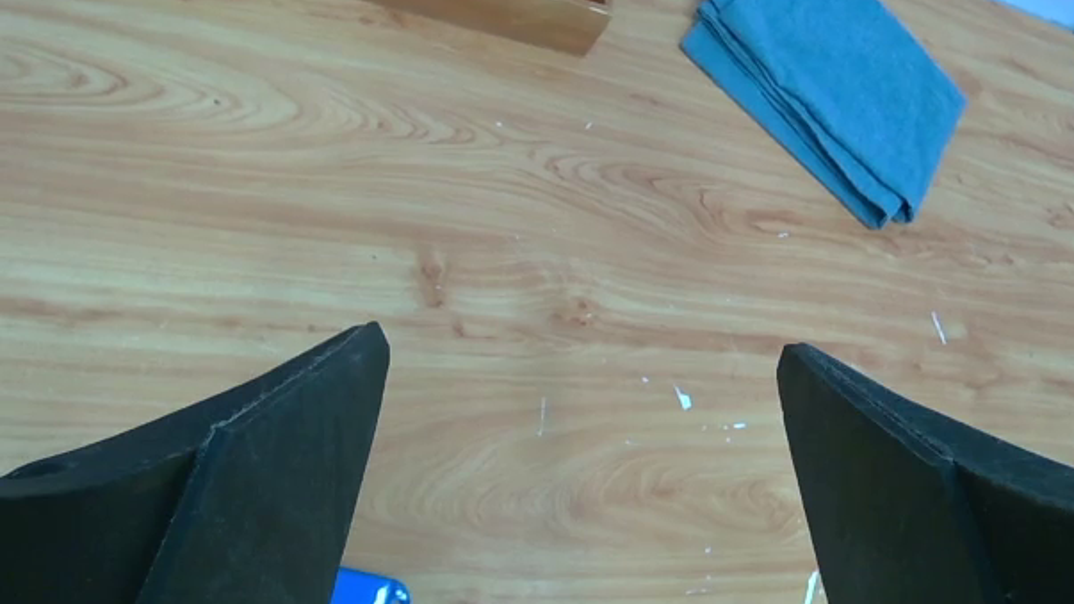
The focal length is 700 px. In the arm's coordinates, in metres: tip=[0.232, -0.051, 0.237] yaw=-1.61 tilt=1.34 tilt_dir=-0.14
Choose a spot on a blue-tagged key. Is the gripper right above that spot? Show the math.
Blue-tagged key: at (369, 601)
Where the gripper would land: (391, 483)
Gap right in the picture ≈ -0.004 m
Gap up in the picture ≈ -0.053 m
Picture right, in the arm's axes = (cos(yaw), sin(yaw)) = (cos(-1.61), sin(-1.61)) = (-0.039, -0.999)
Picture up, in the arm's axes = (-sin(yaw), cos(yaw)) = (0.999, -0.039)
Move = gap right * picture right + gap up * picture up = -0.004 * (-0.039, -0.999) + (-0.053) * (0.999, -0.039) = (-0.053, 0.006) m
New position = tip + move = (0.232, -0.051) + (-0.053, 0.006) = (0.179, -0.045) m
Distance to move = sqrt((-0.053)^2 + 0.006^2) = 0.053 m
Lined up (within 0.02 m)? 0.053 >= 0.02, so no
